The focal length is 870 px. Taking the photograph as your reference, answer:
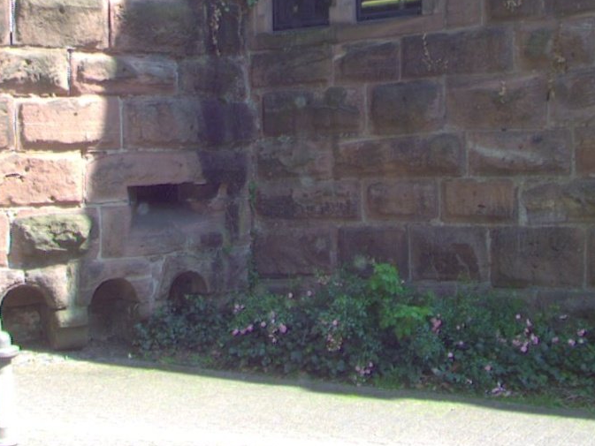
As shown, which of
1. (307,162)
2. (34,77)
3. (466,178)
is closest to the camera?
(34,77)

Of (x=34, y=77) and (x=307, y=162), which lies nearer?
(x=34, y=77)

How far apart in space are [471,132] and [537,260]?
1.12 m

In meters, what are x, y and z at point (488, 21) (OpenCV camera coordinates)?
(1.52, -1.56, 7.11)

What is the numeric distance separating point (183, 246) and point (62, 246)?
1.12 meters

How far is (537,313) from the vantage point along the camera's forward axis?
7031mm

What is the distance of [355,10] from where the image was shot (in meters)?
7.70

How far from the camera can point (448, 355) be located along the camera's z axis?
6.40 meters

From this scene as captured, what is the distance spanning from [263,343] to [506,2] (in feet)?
10.5

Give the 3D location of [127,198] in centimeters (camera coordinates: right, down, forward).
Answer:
(-143, -20, 718)

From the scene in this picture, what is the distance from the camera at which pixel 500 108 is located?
703 centimetres

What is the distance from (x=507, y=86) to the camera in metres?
7.05

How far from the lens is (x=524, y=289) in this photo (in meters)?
7.09

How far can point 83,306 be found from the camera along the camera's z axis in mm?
6989

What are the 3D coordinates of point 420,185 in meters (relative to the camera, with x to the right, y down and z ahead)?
(1.02, -0.31, 7.39)

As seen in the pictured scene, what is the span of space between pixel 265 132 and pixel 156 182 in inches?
50.1

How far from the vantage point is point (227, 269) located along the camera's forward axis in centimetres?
786

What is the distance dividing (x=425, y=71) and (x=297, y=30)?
4.49 ft

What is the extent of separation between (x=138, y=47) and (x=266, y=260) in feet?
7.28

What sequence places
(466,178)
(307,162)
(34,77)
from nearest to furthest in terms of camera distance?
(34,77) → (466,178) → (307,162)

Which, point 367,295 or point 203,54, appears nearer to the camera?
point 367,295

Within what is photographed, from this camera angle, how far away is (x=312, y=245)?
787 cm
